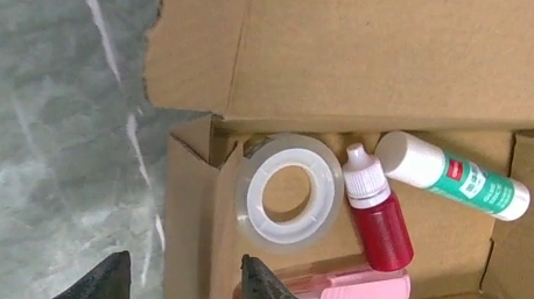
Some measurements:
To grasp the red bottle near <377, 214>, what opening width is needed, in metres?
0.020 metres
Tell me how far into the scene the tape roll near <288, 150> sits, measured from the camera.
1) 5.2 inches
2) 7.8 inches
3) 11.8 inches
2
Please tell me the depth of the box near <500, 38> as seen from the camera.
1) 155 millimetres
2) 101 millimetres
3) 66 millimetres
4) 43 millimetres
1
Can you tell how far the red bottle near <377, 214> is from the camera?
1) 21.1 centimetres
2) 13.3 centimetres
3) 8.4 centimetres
1
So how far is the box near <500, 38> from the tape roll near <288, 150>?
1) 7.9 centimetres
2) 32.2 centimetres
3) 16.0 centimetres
1
